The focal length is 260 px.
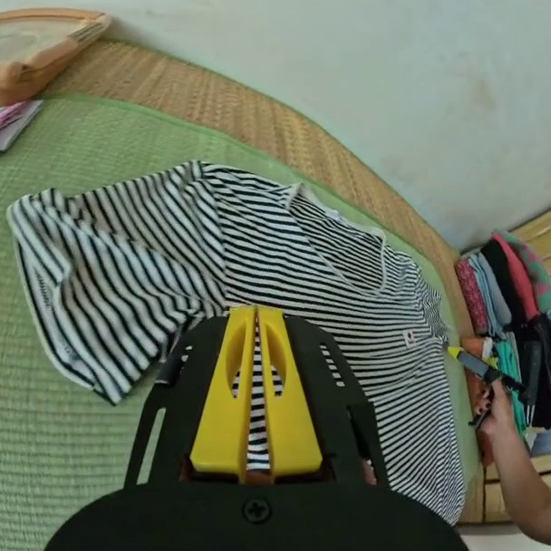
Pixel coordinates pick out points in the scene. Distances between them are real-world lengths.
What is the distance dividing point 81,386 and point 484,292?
1489mm

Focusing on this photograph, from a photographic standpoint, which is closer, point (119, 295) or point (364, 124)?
point (119, 295)

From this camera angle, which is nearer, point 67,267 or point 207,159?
point 67,267

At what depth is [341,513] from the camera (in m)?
0.039

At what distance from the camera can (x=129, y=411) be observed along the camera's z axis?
0.167 metres

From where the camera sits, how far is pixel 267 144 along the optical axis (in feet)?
1.606

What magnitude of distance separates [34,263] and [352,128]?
2.877 feet

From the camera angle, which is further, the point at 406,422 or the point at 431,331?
the point at 431,331

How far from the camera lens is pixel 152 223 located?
253 mm

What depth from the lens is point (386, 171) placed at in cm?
92.7

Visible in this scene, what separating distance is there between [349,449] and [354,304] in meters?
0.385

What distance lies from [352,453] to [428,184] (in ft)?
4.073

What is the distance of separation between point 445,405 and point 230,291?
2.038 feet

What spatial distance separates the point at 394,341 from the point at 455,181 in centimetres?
97.9

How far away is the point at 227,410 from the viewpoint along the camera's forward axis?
69 mm

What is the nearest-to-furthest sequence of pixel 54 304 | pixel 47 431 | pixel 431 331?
pixel 47 431, pixel 54 304, pixel 431 331

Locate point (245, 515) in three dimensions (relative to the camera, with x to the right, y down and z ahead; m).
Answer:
(-0.006, 0.050, 0.038)

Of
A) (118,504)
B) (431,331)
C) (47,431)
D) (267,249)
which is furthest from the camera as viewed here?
(431,331)

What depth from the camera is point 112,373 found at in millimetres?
163

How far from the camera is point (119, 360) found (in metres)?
0.171

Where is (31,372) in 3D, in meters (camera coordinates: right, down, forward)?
(-0.189, 0.067, 0.129)

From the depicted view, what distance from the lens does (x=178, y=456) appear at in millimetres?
53

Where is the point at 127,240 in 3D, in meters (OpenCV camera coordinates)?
(-0.139, -0.037, 0.218)
